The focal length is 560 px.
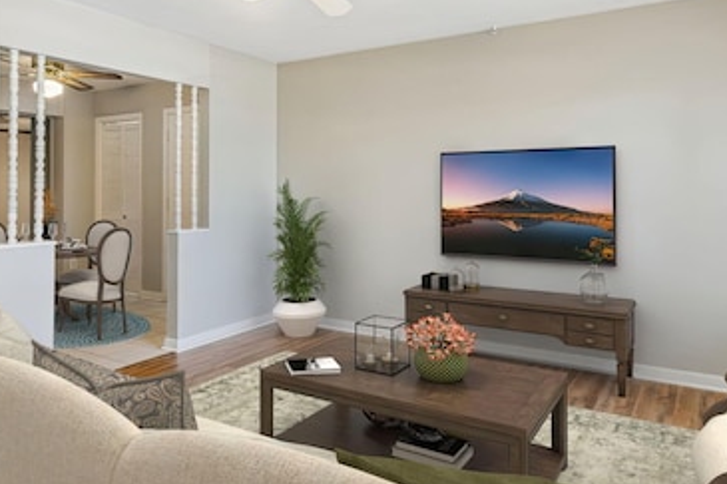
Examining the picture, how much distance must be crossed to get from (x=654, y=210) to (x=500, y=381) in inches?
80.3

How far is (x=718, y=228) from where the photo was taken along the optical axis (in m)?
3.62

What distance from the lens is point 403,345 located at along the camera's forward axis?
121 inches

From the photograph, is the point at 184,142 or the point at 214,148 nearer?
the point at 214,148

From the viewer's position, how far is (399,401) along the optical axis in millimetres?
2374

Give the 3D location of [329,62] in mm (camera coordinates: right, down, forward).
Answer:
(-318, -1725, 5241)

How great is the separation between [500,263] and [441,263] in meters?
0.53

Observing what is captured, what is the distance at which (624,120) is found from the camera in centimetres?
386

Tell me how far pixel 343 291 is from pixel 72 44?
2.98 metres

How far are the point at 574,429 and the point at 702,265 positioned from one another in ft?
4.94

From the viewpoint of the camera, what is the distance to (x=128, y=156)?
700 centimetres

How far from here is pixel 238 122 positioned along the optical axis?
5211 millimetres

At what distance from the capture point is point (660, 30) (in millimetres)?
3665

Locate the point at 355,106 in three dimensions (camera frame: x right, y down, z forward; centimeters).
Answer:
(-7, -127, 511)

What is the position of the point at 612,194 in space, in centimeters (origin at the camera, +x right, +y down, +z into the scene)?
(176, -35, 390)

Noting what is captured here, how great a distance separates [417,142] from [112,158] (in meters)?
4.30

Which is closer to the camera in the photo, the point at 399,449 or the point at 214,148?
the point at 399,449

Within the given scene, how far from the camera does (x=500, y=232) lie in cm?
440

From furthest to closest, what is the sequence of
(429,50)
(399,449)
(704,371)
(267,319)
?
1. (267,319)
2. (429,50)
3. (704,371)
4. (399,449)

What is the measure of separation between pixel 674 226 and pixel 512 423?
7.84 ft

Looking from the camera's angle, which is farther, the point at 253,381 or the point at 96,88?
the point at 96,88

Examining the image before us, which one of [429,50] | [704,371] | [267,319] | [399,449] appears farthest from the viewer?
[267,319]

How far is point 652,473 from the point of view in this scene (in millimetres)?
2655
